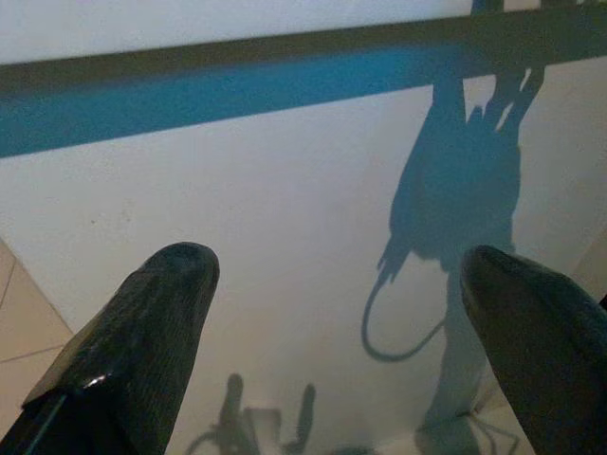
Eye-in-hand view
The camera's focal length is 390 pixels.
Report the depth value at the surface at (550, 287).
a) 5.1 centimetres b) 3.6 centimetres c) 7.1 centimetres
c) 7.1 centimetres

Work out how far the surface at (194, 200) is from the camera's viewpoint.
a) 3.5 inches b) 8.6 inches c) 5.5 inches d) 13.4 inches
b) 8.6 inches

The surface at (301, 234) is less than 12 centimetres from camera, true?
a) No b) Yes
a) No

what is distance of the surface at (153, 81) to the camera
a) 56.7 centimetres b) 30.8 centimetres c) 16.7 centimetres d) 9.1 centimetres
c) 16.7 centimetres

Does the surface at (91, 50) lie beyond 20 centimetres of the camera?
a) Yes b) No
b) No

